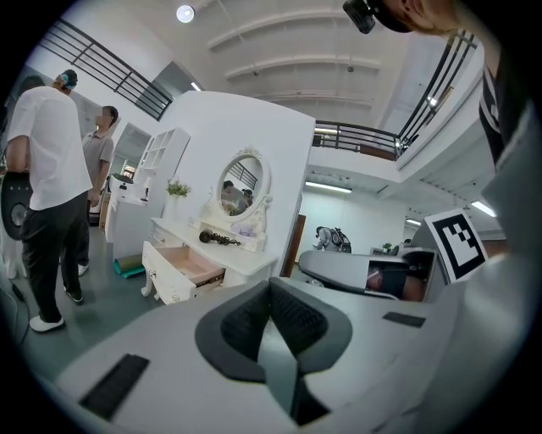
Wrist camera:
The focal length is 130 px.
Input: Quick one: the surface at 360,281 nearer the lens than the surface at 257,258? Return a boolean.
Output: true
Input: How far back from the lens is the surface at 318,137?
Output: 2.723 m
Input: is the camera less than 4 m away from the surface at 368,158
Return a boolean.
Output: true
